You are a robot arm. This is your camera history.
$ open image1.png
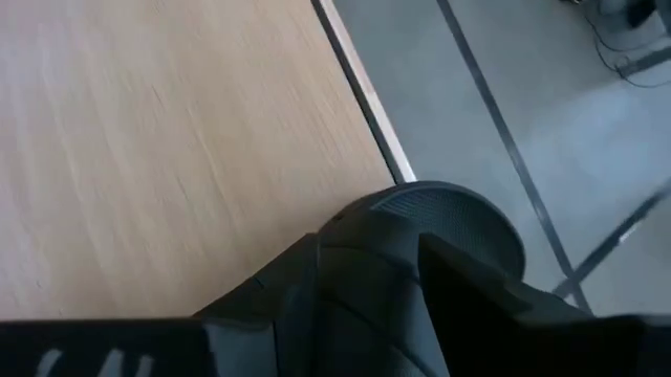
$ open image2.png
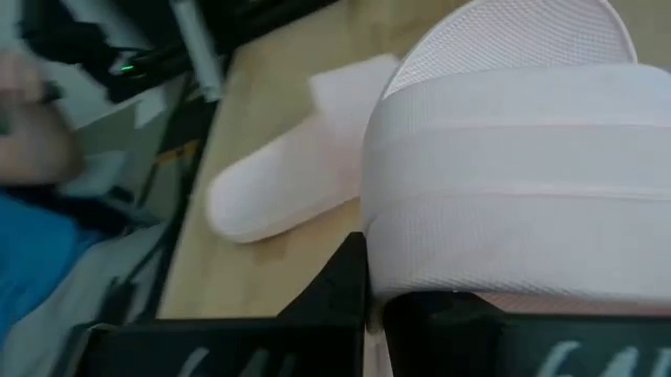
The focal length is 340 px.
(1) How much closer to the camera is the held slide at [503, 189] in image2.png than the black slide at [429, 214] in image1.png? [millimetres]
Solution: 72
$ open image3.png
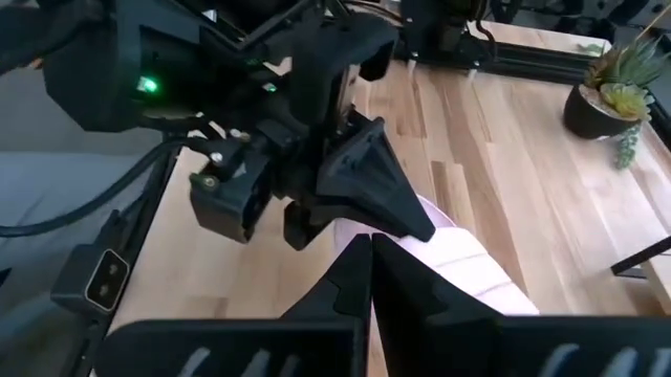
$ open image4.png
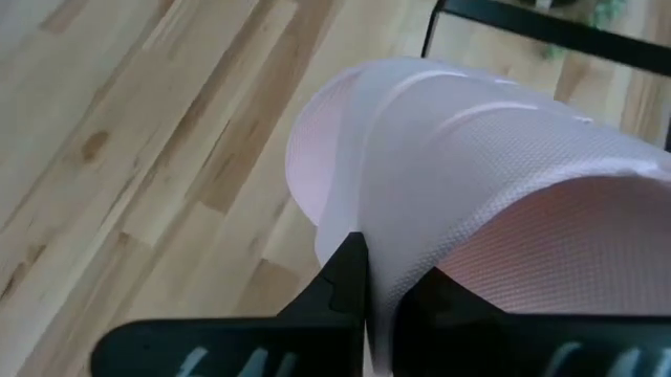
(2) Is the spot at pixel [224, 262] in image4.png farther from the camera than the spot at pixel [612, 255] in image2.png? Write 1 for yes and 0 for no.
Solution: 1
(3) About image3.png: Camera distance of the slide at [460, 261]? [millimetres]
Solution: 203
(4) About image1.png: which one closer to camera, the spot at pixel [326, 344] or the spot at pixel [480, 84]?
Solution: spot at pixel [326, 344]
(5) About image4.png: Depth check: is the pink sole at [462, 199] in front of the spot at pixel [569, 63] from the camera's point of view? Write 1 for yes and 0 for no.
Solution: 1
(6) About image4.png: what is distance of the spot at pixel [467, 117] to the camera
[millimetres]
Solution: 89
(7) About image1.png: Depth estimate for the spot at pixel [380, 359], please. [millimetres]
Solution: 111
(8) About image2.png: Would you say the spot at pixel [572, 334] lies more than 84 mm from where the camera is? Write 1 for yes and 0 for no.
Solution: 0
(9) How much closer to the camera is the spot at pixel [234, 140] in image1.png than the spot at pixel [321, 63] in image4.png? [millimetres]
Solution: 186
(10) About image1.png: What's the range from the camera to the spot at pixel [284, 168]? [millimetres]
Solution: 154
